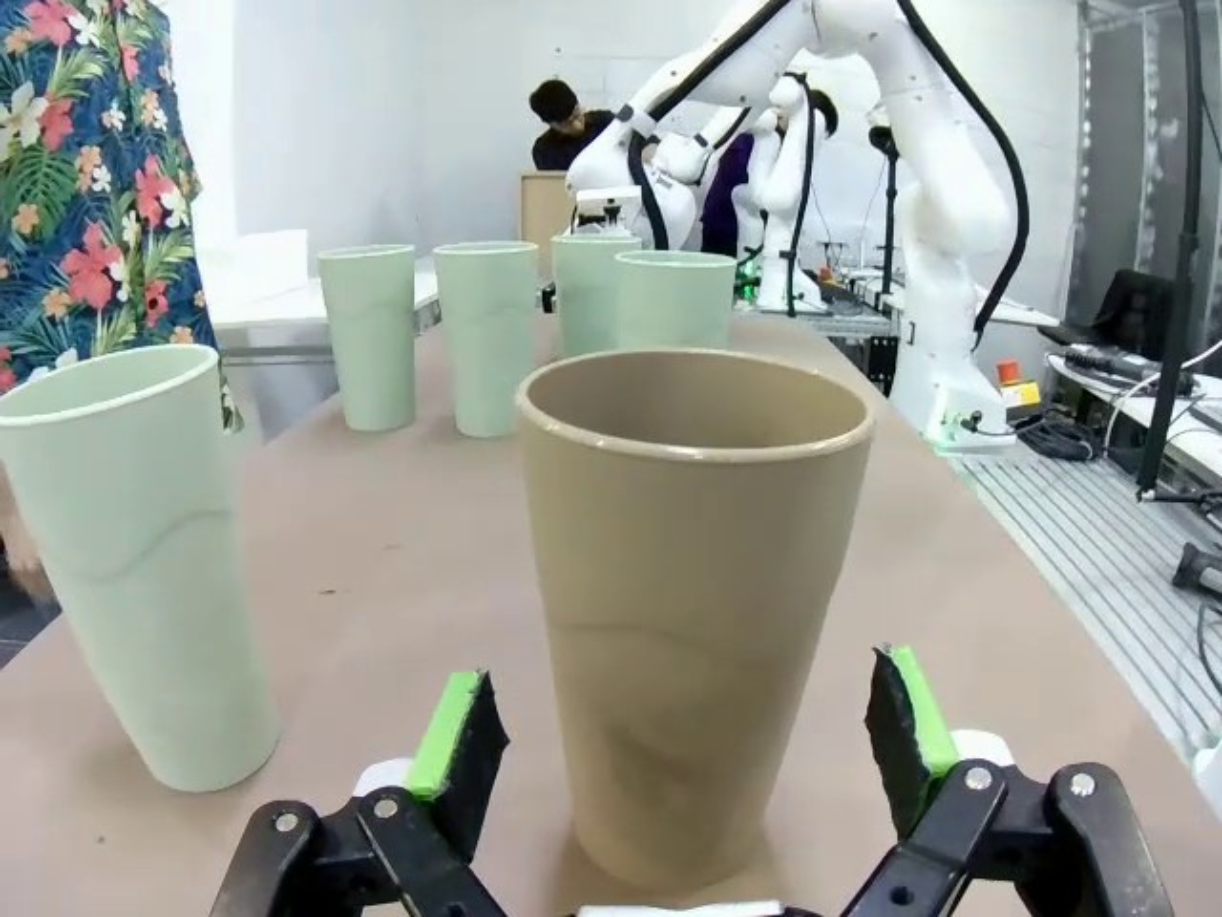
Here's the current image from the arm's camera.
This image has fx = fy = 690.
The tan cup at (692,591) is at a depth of 14.2 centimetres.
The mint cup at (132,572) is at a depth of 17.7 centimetres.
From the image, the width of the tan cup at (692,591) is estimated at 7.1 centimetres.
